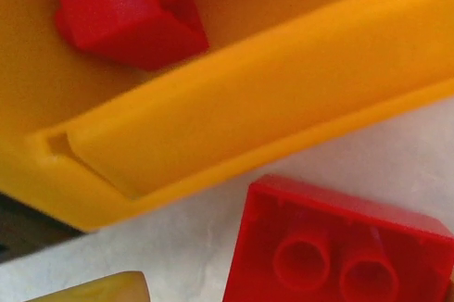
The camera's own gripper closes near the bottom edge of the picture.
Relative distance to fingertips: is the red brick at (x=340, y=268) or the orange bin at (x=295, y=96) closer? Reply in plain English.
The red brick is closer.

